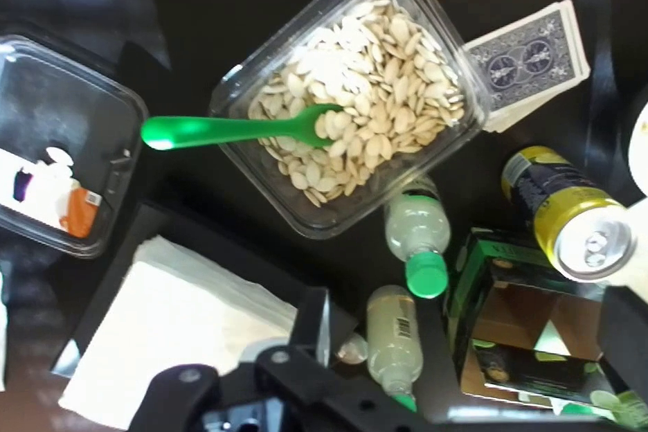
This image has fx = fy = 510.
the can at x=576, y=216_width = 5 centimeters
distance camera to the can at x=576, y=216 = 32 centimeters
